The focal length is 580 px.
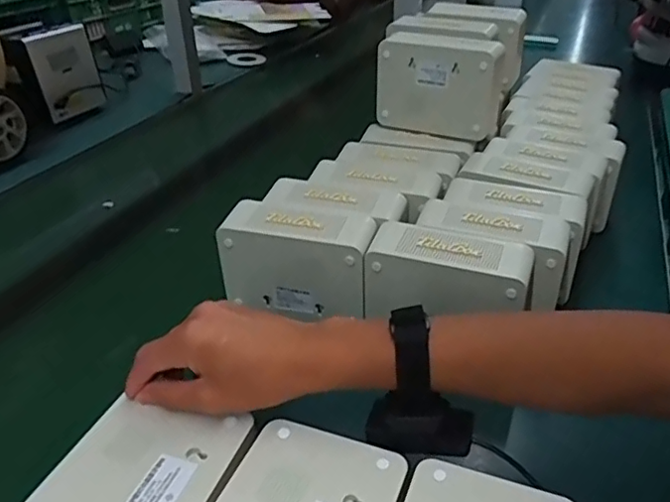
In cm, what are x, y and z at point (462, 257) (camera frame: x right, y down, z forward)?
(10.5, 0.5, 47.7)

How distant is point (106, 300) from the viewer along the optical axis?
2.499 feet

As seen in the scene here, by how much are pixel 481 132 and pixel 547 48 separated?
36.07 inches

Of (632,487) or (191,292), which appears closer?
(632,487)

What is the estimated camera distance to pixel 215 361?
0.378 meters

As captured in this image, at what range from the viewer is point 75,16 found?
5.656ft

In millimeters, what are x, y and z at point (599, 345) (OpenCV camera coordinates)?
(156, 56, 334)

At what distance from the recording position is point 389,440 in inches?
15.27

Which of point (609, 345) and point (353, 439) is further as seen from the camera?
point (353, 439)

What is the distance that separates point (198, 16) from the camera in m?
1.382

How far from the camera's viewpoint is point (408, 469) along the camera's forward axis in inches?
14.60

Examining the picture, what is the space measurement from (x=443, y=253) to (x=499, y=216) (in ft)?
0.270

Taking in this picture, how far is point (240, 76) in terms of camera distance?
4.124 feet

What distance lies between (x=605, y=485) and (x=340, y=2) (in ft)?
4.793

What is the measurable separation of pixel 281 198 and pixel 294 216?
1.35 inches

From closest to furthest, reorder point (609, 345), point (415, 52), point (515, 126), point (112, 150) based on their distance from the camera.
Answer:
point (609, 345), point (415, 52), point (515, 126), point (112, 150)

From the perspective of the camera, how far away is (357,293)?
0.521 meters

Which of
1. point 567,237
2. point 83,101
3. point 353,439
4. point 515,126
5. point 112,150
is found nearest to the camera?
point 353,439

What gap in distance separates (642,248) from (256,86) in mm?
948

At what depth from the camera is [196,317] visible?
39.0 cm

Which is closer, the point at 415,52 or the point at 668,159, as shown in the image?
the point at 415,52

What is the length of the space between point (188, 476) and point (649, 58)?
1.166m

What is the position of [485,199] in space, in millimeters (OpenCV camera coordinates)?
(146, -50, 555)
